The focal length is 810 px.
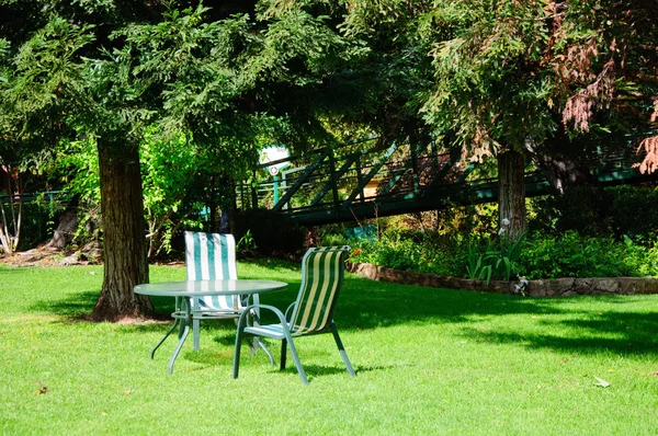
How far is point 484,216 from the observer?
16.8 meters

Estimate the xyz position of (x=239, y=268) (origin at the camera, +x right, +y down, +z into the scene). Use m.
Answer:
(-1.69, 0.96, 15.28)

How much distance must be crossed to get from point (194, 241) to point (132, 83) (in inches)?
71.0

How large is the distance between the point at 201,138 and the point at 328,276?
2529mm

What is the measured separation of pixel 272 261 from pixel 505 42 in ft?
36.8

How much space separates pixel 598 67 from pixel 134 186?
216 inches

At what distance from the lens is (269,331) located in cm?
654

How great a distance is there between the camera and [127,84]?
818cm

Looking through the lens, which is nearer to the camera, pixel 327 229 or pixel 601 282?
pixel 601 282

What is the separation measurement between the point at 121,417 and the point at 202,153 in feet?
25.1

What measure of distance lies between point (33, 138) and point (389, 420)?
5283mm

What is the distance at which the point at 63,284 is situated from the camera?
13266mm

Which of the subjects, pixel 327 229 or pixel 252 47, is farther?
pixel 327 229

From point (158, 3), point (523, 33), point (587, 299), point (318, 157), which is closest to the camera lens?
point (523, 33)

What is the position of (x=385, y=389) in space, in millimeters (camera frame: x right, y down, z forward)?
(410, 1245, 5863)

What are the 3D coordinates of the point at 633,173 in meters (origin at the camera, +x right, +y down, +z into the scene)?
(6.45, -0.94, 17.12)

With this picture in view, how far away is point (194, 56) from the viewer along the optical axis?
835 cm

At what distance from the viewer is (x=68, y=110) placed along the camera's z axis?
25.8 feet

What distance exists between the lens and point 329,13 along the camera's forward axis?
10.2 meters

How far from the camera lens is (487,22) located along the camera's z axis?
243 inches

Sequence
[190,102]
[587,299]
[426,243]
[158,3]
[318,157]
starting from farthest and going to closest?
[318,157], [426,243], [587,299], [158,3], [190,102]

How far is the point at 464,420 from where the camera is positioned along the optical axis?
4961 mm

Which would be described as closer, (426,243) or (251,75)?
(251,75)
